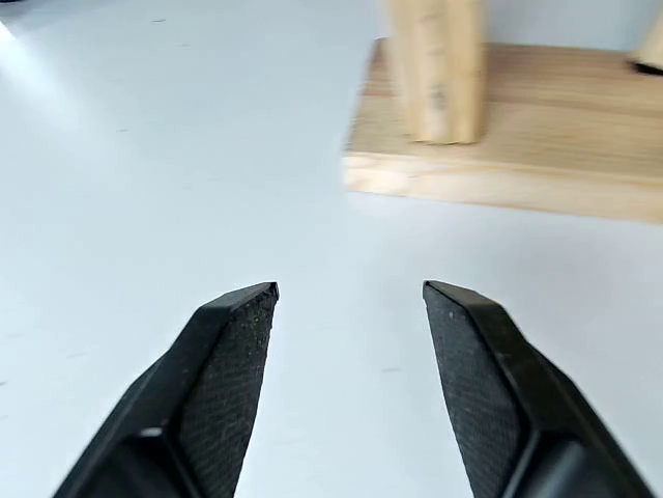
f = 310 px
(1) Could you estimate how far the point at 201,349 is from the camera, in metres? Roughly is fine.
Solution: Looks like 0.06 m.
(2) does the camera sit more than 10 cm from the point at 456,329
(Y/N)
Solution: N.
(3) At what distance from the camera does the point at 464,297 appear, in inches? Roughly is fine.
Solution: About 3 in from the camera.
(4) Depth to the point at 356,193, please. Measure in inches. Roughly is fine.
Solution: That's 8 in.
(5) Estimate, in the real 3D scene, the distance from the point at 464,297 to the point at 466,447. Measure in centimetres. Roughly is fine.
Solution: ~3 cm
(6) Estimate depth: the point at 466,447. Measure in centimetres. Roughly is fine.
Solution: Around 7 cm.
